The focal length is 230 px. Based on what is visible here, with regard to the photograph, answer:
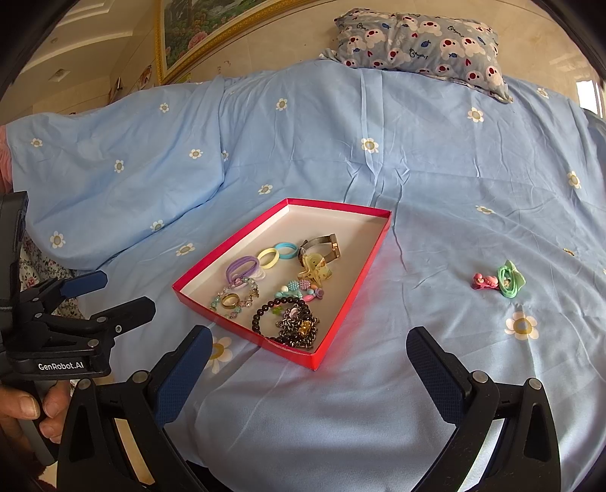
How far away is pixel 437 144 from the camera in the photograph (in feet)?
1.558

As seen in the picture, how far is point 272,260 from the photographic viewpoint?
32.2cm

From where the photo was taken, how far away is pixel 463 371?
2.50 inches

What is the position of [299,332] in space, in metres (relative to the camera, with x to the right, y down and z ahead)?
(-0.008, 0.067, 0.208)

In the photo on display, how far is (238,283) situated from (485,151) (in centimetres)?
62.7

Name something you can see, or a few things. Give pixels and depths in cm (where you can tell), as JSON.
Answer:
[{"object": "pink clip", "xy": [483, 281], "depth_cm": 22.4}, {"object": "gold ring", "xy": [230, 301]}, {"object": "patterned pillow", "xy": [420, 45]}, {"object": "black bead bracelet", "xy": [272, 313]}, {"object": "green hair tie", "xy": [509, 281]}, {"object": "metal watch", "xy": [322, 246], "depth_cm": 34.8}]

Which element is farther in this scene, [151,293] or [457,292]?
[151,293]

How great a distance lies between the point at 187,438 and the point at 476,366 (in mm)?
248

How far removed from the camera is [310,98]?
576 millimetres

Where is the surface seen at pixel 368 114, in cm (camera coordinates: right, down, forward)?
(16.3, -39.3, 53.0)

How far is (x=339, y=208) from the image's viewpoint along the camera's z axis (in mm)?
413

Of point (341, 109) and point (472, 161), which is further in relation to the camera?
point (341, 109)

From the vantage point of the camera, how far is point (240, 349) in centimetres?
21.4

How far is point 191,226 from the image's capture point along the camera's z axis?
57.3 cm

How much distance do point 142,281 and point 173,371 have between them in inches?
16.43

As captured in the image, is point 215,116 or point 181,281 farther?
point 215,116

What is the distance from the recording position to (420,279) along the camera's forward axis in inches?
10.29

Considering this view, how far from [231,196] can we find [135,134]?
1.521 feet
